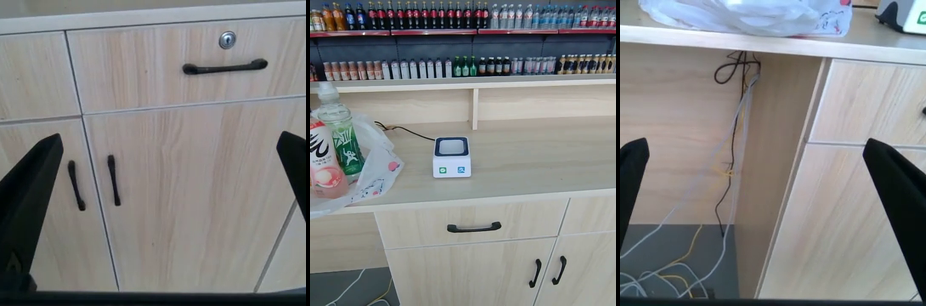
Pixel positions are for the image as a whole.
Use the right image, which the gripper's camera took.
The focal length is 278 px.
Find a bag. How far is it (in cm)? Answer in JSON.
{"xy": [755, 15], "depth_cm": 26.3}
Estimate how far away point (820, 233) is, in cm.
58.6
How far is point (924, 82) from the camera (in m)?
0.377
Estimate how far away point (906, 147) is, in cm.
45.5
